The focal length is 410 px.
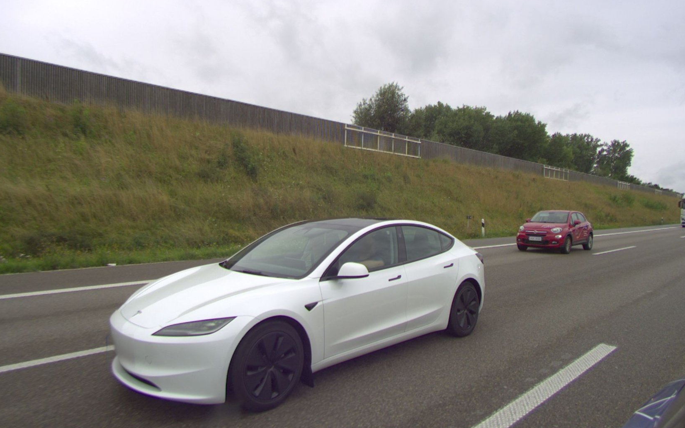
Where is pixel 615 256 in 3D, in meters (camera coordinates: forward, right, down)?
(14.62, 9.27, 1.38)

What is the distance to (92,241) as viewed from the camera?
13401 mm

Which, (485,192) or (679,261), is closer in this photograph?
(679,261)

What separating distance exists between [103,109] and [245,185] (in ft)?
26.1

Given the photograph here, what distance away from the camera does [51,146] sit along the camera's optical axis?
16.5 metres

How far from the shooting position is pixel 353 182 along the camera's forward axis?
28.2 meters

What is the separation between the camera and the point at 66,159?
1642cm

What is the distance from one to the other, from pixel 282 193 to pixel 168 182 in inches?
227

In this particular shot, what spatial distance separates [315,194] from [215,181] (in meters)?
5.67

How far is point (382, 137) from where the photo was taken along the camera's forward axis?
37.4 meters

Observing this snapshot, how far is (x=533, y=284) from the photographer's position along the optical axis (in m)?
8.77

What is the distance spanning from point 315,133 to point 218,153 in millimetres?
10868

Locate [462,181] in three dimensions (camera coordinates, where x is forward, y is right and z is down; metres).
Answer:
(38.87, 11.12, -2.89)

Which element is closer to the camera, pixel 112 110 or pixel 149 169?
pixel 149 169

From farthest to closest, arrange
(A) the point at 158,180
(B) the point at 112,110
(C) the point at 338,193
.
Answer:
(C) the point at 338,193, (B) the point at 112,110, (A) the point at 158,180

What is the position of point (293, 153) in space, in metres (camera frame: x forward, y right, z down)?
(27.00, -3.25, -3.82)

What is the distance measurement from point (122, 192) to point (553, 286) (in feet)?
48.4

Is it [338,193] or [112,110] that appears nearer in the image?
[112,110]

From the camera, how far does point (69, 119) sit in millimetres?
18396

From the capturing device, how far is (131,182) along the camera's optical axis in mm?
16861

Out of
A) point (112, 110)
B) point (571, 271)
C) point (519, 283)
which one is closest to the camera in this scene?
point (519, 283)

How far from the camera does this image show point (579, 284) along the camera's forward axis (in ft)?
28.9

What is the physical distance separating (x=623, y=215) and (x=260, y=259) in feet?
222
